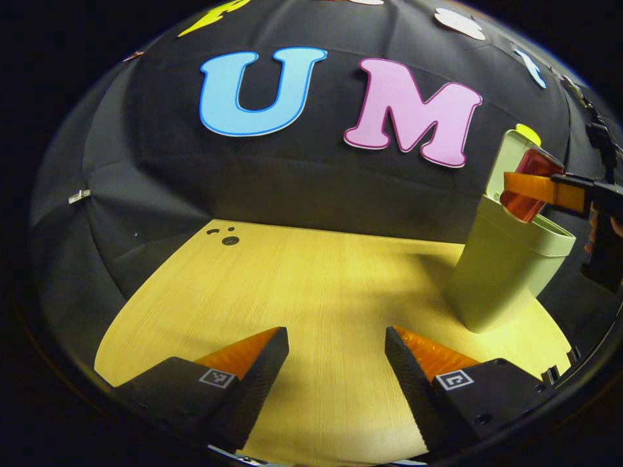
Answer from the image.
### For this image, determine the depth of pixel 410,184.
roughly 535 mm

### Can you tell how far pixel 431,93 is from the camera?
roughly 354 mm

### Does pixel 464,223 or pixel 443,291 sit farther from the camera?
pixel 464,223

### depth of pixel 248,371
roughly 83 mm

